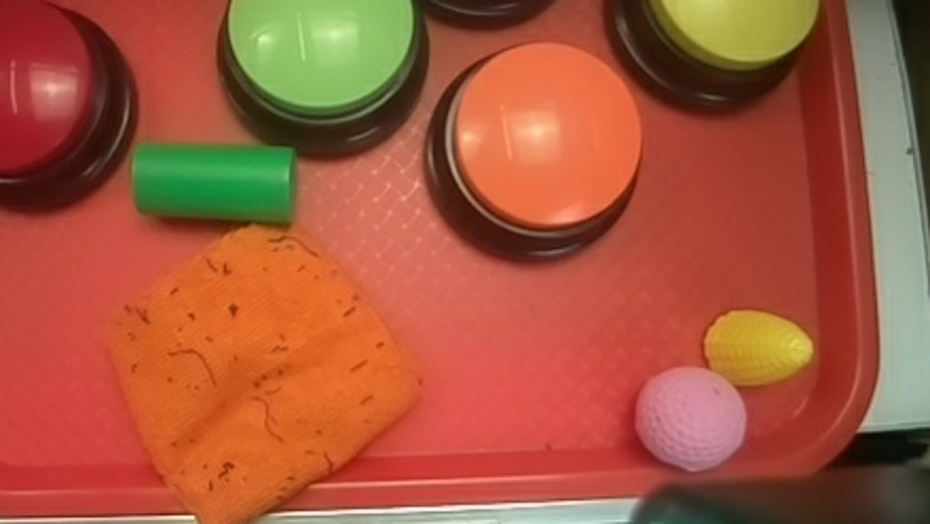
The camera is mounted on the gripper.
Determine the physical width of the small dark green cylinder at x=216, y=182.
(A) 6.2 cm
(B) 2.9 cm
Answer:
(B)
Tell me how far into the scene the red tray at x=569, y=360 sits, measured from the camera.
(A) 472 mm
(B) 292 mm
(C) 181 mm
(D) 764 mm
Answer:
(B)
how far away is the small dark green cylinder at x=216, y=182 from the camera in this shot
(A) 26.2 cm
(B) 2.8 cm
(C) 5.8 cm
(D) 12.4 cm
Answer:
(A)
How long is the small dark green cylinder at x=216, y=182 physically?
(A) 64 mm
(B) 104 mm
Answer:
(A)
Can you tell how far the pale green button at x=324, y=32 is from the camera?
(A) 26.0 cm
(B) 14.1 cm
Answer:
(A)
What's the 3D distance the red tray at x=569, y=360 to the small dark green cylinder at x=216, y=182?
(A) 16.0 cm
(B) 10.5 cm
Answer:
(A)
